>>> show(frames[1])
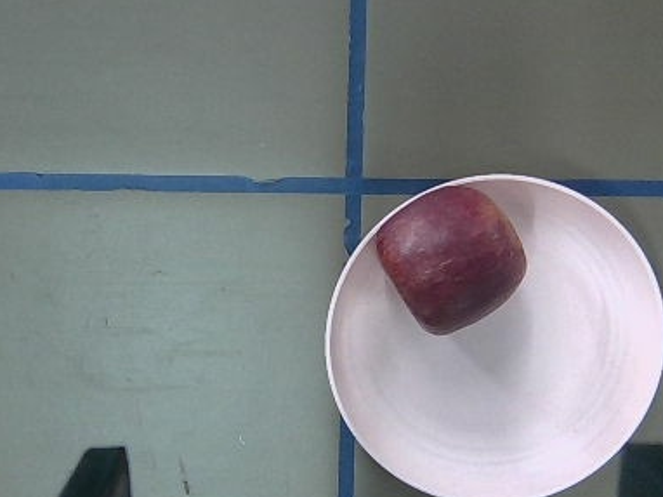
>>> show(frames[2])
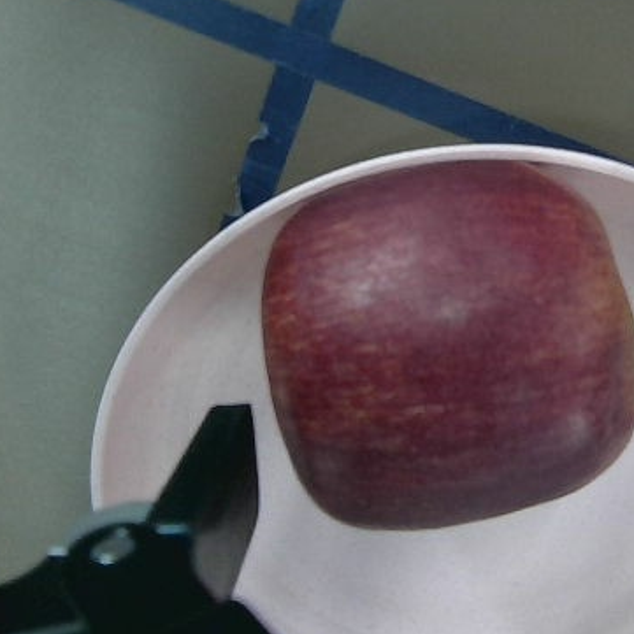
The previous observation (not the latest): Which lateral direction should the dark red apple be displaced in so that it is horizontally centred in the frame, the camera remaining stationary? left
